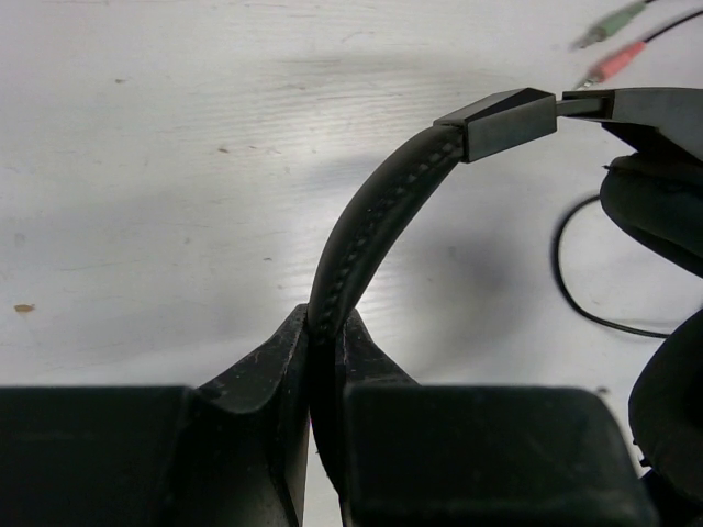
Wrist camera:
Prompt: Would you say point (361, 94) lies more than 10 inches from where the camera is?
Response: no

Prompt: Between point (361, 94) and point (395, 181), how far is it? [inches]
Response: 4.4 inches

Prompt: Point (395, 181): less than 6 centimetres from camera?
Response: no

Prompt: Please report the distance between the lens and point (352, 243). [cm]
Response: 11.0 centimetres

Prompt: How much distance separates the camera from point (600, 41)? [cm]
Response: 23.5 centimetres

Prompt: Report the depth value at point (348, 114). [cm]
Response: 20.2 centimetres

